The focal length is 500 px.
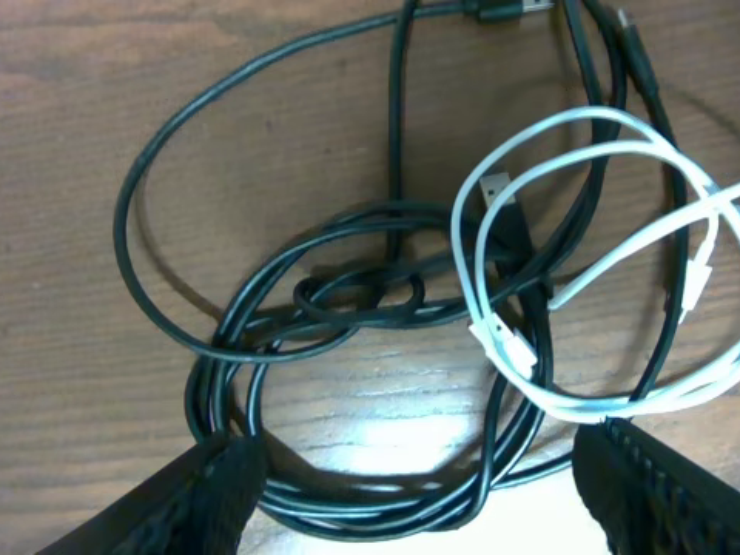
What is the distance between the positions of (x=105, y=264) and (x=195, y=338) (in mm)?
53

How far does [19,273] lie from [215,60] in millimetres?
118

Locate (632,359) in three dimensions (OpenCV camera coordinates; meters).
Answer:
(0.101, 0.032, 0.184)

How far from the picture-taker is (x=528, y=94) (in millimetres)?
191

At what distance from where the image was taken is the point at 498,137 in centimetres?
19.2

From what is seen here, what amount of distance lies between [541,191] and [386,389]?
98mm

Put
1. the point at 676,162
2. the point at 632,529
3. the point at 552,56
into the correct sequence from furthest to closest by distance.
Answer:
1. the point at 552,56
2. the point at 676,162
3. the point at 632,529

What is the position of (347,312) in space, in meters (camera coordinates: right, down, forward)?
(-0.008, 0.013, 0.186)

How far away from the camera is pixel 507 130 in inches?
7.53

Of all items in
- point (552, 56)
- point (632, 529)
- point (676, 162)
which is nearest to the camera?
point (632, 529)

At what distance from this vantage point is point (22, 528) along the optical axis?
0.700 feet

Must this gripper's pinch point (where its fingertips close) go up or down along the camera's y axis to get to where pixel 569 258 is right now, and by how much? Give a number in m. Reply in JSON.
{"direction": "up", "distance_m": 0.041}

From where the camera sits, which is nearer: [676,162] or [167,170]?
[676,162]

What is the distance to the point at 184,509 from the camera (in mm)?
73

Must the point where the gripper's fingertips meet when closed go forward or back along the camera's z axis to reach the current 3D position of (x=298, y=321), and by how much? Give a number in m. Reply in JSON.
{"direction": "forward", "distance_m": 0.100}

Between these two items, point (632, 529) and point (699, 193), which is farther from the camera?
point (699, 193)

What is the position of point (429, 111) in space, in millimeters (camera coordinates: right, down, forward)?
(24, -65, 195)

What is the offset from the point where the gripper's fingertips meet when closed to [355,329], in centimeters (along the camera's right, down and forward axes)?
(-1.2, -1.4, 9.8)

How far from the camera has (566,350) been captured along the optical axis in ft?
0.614

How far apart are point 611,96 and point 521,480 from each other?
0.152 meters

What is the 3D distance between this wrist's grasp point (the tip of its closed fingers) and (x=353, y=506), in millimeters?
108

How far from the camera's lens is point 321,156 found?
20.0cm

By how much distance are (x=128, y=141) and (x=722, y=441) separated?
26.2cm

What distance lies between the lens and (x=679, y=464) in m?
0.068

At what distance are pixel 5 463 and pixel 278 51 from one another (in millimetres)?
200

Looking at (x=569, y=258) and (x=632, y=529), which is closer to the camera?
(x=632, y=529)

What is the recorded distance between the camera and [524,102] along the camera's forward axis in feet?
0.626
